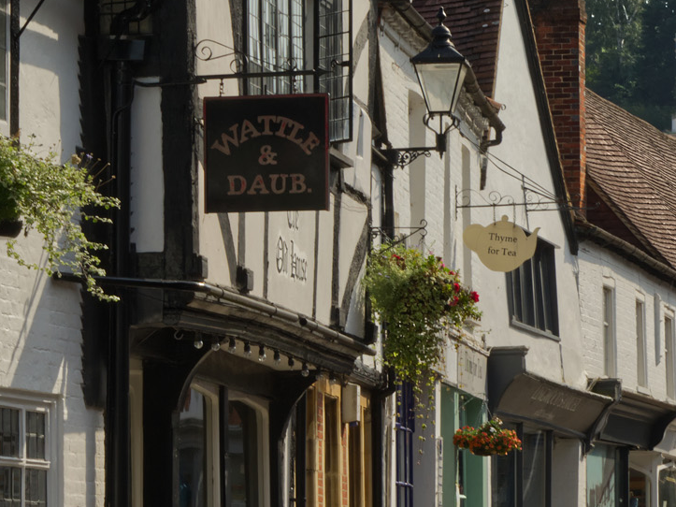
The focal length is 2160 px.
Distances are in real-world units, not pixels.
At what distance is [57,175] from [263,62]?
410 cm

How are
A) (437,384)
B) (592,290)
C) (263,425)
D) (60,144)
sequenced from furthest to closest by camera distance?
(592,290), (437,384), (263,425), (60,144)

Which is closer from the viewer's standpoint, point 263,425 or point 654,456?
point 263,425

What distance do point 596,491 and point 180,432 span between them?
52.3 feet

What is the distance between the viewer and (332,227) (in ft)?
58.5

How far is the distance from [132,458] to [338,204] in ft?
12.2

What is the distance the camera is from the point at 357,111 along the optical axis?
62.3 ft

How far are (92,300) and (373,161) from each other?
671 centimetres

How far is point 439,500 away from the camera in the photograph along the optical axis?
23258mm

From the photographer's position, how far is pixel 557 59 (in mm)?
30831

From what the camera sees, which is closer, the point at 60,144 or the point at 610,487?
the point at 60,144

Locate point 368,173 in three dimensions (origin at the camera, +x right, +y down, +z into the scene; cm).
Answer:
(28, -72, 1957)

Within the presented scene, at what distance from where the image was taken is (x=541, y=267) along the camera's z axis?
91.6 ft

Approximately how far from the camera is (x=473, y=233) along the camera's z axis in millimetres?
21206

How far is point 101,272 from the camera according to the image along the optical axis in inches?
511

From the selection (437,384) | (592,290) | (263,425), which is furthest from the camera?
(592,290)

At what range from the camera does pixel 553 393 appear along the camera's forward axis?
27.3m

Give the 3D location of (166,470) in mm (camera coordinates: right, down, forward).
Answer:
(-1165, 1482, 14775)

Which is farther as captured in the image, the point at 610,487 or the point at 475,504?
the point at 610,487

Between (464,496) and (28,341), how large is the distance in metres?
12.6

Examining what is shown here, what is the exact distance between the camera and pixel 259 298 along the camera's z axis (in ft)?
50.3

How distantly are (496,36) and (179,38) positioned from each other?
41.0 feet

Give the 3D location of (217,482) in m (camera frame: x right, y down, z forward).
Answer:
(-0.90, 1.70, 16.13)
